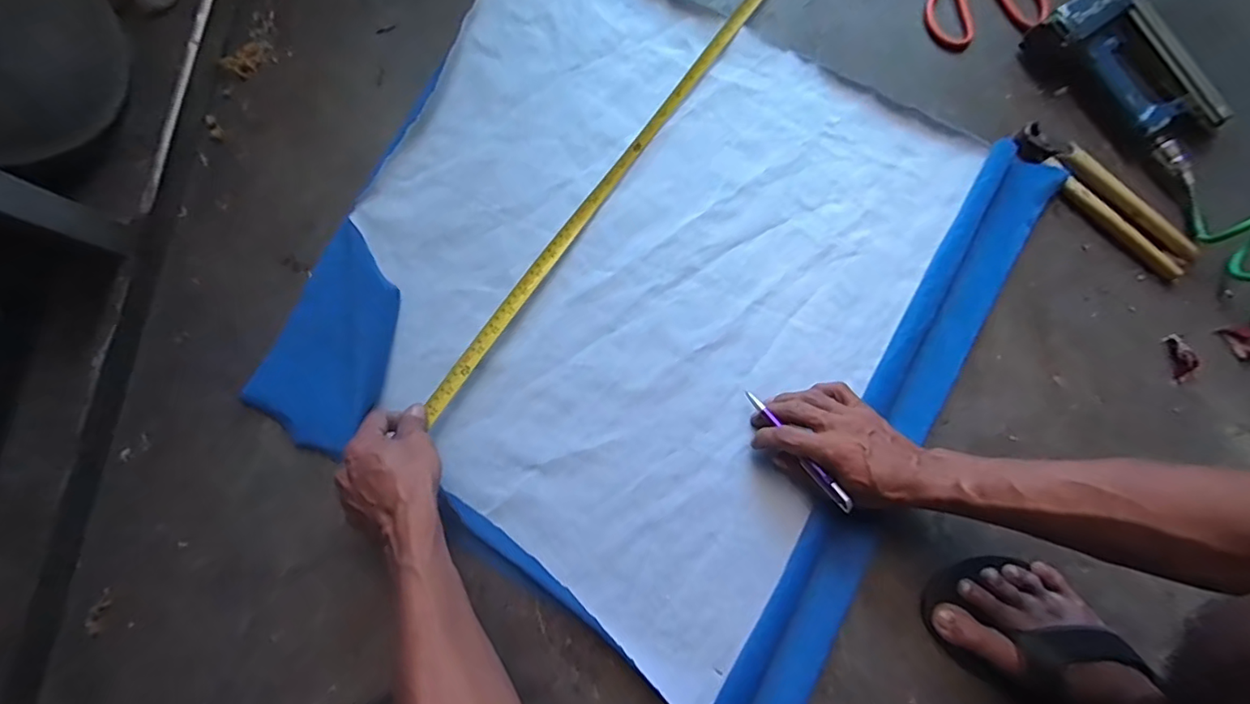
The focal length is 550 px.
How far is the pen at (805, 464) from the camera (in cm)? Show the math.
Opposite edges: (745, 395), (852, 510)
Physical size across the view: about 15.0 cm
Size in pixels = sqrt((852 - 745)^2 + (510 - 395)^2) = 157 px
Distance from the camera = focal length * physical size / size in pixels = 550 * 15.0 / 157 = 52.5 cm
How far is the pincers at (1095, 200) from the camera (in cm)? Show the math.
Opposite edges: (1019, 130), (1185, 270)
Physical size across the view: about 23.3 cm
Size in pixels = sqrt((1185 - 1019)^2 + (270 - 130)^2) = 217 px
Distance from the camera = focal length * physical size / size in pixels = 550 * 23.3 / 217 = 59.1 cm
